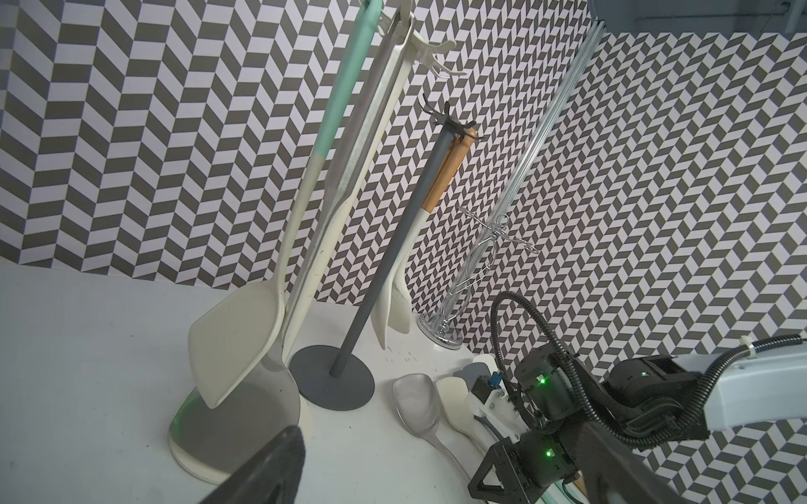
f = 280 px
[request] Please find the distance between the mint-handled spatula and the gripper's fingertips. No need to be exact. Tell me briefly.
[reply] Around 0.23 m to the mint-handled spatula.
